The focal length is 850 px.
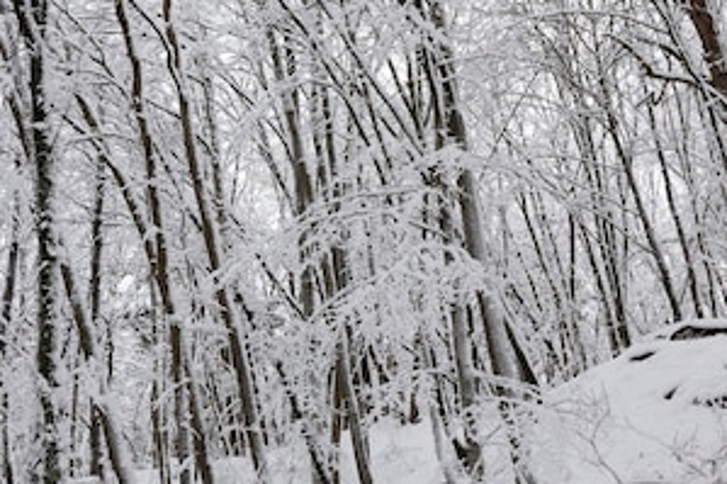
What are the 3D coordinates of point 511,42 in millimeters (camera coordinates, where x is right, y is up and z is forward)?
(1098, 1489, 6329)

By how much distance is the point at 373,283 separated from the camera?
5.06m

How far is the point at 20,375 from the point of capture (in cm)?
549

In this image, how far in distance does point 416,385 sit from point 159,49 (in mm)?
4351

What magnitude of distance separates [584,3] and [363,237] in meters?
7.75

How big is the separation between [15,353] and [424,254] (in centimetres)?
549

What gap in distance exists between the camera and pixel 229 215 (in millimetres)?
8560

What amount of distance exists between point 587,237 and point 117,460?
10761 millimetres

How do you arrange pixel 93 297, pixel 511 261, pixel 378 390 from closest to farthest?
pixel 378 390 < pixel 93 297 < pixel 511 261

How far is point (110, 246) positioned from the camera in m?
11.4

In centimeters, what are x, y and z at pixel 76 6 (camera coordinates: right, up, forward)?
(-286, 235, 818)

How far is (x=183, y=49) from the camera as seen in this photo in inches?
268

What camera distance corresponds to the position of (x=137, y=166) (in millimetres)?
9418

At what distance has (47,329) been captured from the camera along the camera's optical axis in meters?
4.28

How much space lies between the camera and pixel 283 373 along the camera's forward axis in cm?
754

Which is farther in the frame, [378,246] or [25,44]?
[378,246]

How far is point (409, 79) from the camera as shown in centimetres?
646

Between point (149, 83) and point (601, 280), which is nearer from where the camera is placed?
point (149, 83)

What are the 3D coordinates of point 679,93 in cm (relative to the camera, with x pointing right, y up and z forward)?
(525, 250, 1444)

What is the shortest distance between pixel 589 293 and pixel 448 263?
1474 cm

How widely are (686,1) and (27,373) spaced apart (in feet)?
24.4

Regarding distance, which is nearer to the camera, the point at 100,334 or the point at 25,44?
the point at 25,44

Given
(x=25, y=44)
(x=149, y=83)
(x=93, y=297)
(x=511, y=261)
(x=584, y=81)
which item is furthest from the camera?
(x=511, y=261)
